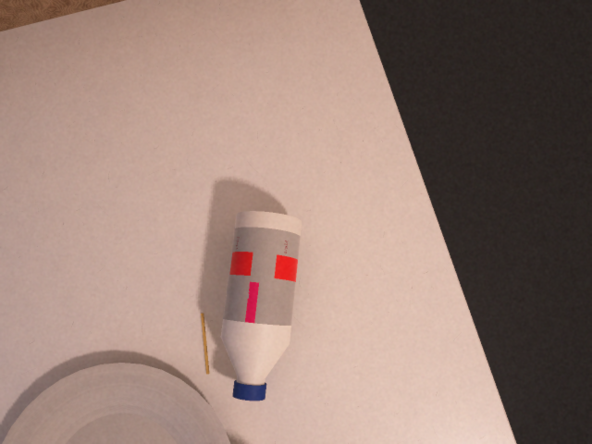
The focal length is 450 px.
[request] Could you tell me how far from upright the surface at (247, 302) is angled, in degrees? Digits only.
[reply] 75
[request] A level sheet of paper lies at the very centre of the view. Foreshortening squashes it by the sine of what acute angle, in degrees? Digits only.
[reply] 79
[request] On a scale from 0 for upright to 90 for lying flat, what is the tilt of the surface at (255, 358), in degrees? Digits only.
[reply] 58
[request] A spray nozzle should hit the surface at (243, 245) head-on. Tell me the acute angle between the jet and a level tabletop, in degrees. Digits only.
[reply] 55
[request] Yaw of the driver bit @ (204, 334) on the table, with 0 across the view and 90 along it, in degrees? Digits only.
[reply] 82
